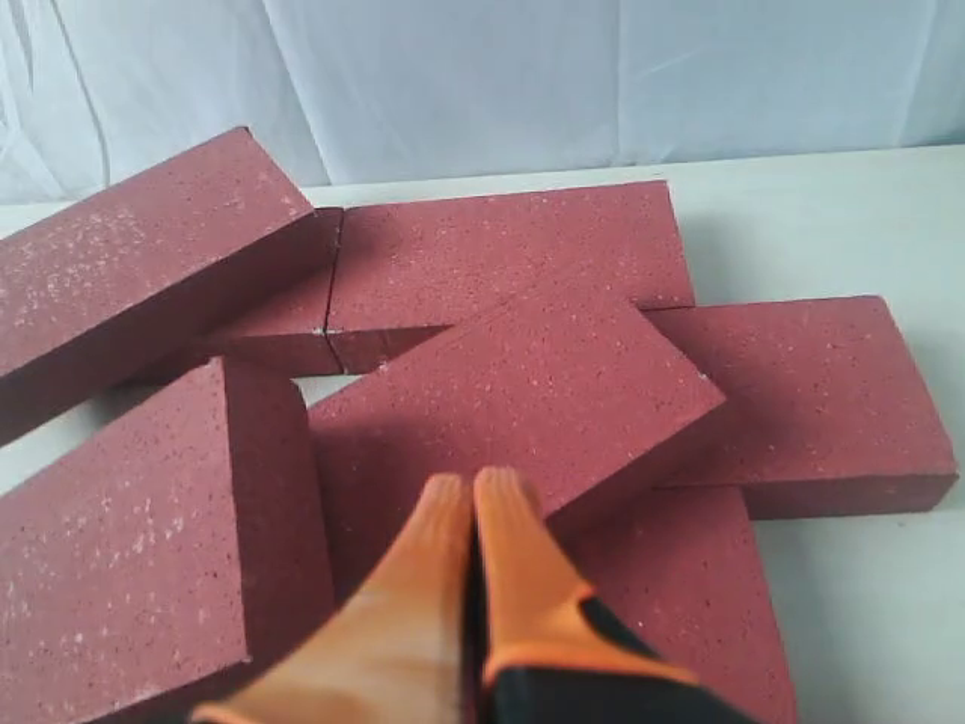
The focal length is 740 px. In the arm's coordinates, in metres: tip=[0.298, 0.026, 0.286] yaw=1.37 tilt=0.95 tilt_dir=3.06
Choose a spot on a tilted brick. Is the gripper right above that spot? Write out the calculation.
Tilted brick: pixel (526, 391)
Spot straight below the gripper: (556, 721)
Gap right in the image ≈ -0.005 m
Gap up in the image ≈ 0.146 m
Image right, in the arm's axes = (cos(yaw), sin(yaw)) = (cos(1.37), sin(1.37)) = (0.199, 0.980)
Image up, in the arm's axes = (-sin(yaw), cos(yaw)) = (-0.980, 0.199)
Move = gap right × image right + gap up × image up = -0.005 × (0.199, 0.980) + 0.146 × (-0.980, 0.199) = (-0.144, 0.024) m
New position = tip + move = (0.298, 0.026) + (-0.144, 0.024) = (0.154, 0.050) m
Length of the move = √((-0.144)² + 0.024²) = 0.146 m
Lined up (within 0.02 m)? 0.146 ≥ 0.02, so no
